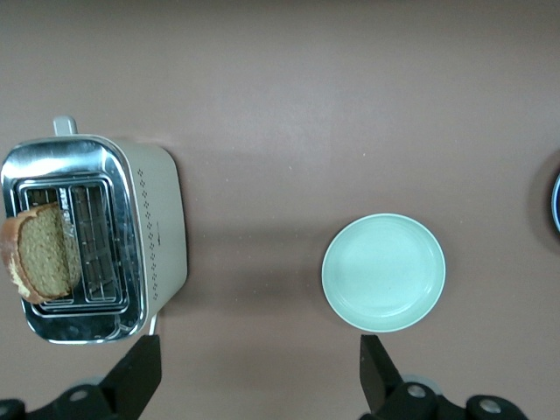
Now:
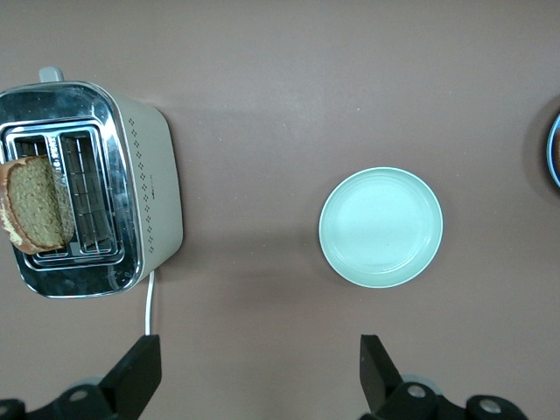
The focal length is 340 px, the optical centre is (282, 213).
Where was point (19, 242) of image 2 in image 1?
[27, 294]
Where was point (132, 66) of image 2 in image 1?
[143, 106]
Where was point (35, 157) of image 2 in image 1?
[45, 206]
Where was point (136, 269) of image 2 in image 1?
[141, 316]
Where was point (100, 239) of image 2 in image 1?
[105, 282]
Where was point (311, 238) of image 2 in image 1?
[314, 280]
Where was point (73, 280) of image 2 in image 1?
[77, 327]
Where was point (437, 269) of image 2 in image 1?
[438, 313]
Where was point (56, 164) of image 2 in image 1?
[66, 214]
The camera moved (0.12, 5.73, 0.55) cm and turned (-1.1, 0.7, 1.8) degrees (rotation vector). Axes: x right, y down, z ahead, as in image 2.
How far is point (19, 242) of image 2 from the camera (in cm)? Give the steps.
In image 1: (27, 294)
Lens distortion: small
With the camera's turn undone = (27, 294) rotated by (1.1, -0.7, -1.8) degrees = (24, 296)
Shift in y = 296 - 242 = 54 px
Pixels from centre = 296 - 213 = 83 px
Depth = (focal length × move down - pixels from centre × move ahead) / shift = (340 × 5.73 - 83 × 0.55) / 54 = (1948.2 - 45.65) / 54 = 1902.55 / 54 = 35.2 cm
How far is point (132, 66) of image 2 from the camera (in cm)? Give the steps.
In image 1: (143, 106)
Lens distortion: small
With the camera's turn undone = (143, 106) rotated by (1.1, -0.7, -1.8) degrees = (134, 103)
Shift in y = 103 - 66 = 37 px
Pixels from centre = 103 - 213 = -110 px
Depth = (focal length × move down - pixels from centre × move ahead) / shift = (340 × 5.73 - (-110) × 0.55) / 37 = (1948.2 - (-60.5)) / 37 = 2008.7 / 37 = 54.3 cm
